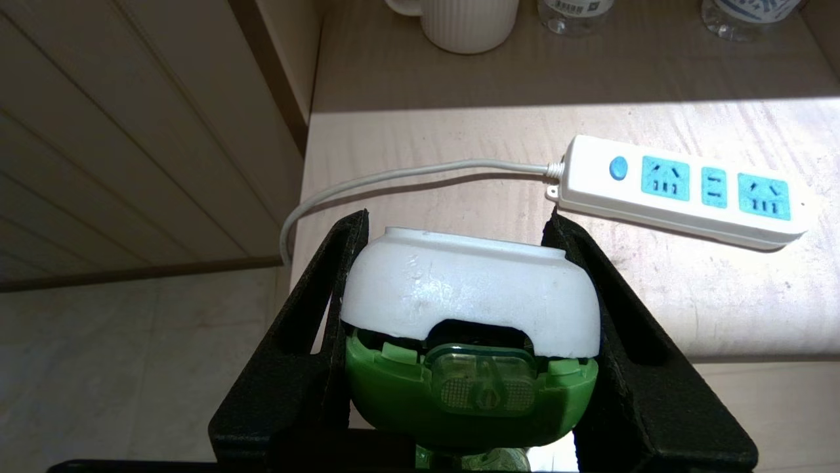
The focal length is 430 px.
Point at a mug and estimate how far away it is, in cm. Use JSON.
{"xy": [468, 25], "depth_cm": 36.9}
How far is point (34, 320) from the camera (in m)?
1.12
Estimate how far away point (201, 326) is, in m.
1.09
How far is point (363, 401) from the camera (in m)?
0.08
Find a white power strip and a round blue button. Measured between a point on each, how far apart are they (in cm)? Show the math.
White power strip: at (736, 204), depth: about 29.1 cm
Round blue button: at (619, 163), depth: about 30.5 cm
Offset in the image plane: about 8.1 cm
Depth offset = 30.5 - 29.1 = 1.4 cm
Straight-line distance = sqrt(offset in the image plane^2 + depth offset^2) = sqrt(8.1^2 + 1.4^2) = 8.2 cm
